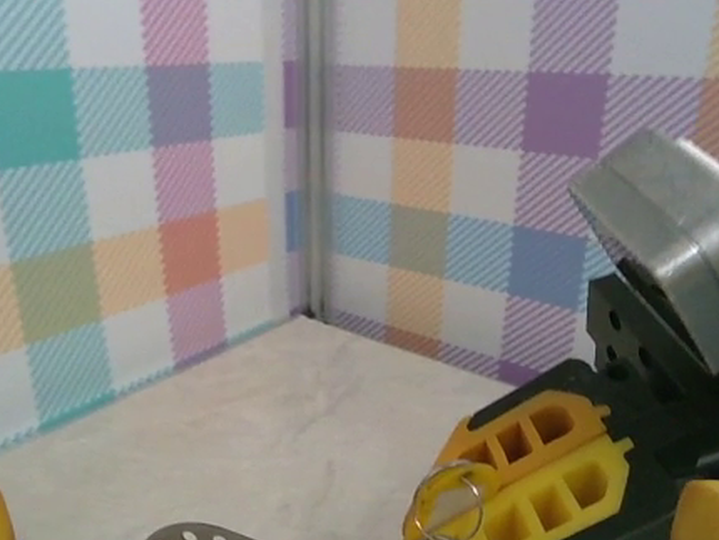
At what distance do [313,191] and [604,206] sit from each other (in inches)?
31.39

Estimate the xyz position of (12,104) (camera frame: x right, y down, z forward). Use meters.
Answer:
(-0.318, -0.152, 0.587)

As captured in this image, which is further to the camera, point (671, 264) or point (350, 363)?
point (350, 363)

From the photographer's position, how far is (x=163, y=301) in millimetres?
772

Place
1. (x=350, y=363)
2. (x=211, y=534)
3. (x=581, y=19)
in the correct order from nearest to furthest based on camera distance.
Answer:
(x=211, y=534) → (x=581, y=19) → (x=350, y=363)

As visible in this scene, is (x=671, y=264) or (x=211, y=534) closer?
(x=671, y=264)

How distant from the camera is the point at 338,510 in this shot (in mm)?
538

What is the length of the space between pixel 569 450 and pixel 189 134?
673 millimetres

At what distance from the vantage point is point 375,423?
2.184ft

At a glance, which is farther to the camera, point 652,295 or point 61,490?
point 61,490

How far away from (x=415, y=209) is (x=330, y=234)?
0.147 metres

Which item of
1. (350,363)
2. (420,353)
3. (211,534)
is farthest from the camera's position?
(420,353)

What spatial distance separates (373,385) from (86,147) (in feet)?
1.300

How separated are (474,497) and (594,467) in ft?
0.103

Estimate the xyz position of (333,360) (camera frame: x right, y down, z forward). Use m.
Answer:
(-0.032, 0.109, 0.796)

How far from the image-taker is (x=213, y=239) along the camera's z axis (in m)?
0.822

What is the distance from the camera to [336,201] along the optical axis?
3.082 feet

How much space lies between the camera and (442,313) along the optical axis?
882 millimetres

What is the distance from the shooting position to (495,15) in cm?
74.1

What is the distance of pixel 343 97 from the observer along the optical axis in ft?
2.909

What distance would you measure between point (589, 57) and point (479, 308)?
12.72 inches

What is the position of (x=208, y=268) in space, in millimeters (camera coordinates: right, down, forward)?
(-191, -2, 822)

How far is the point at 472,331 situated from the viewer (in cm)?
86.1
